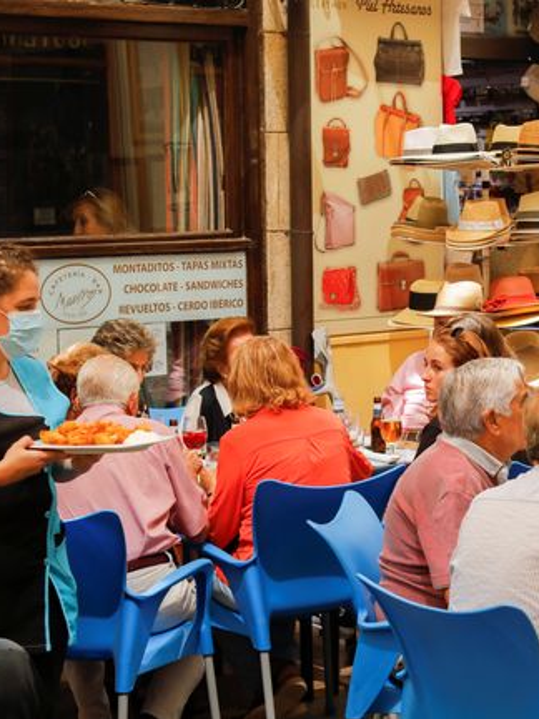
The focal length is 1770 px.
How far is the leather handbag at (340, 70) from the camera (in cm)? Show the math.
Opposite edges: (336, 38), (336, 101)
Physical size: about 32.8 cm
Size in pixels = 101 - 38 = 63 px
Depth = focal length * physical size / size in pixels = 1770 * 32.8 / 63 = 921.5 cm
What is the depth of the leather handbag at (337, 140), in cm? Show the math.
Opposite edges: (335, 118), (337, 168)
Physical size: about 26.1 cm
Size in pixels = sqrt((337 - 335)^2 + (168 - 118)^2) = 50 px
Depth = focal length * physical size / size in pixels = 1770 * 26.1 / 50 = 923.9 cm
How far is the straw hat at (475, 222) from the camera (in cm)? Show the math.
Opposite edges: (449, 227), (512, 227)
Physical size: about 33.2 cm
Size in pixels = 512 - 449 = 63 px
Depth = focal length * physical size / size in pixels = 1770 * 33.2 / 63 = 932.8 cm
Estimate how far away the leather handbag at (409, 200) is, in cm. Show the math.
Opposite edges: (422, 185), (397, 220)
Physical size: about 22.8 cm
Size in pixels = sqrt((422 - 397)^2 + (220 - 185)^2) = 43 px
Depth = focal length * physical size / size in pixels = 1770 * 22.8 / 43 = 938.5 cm
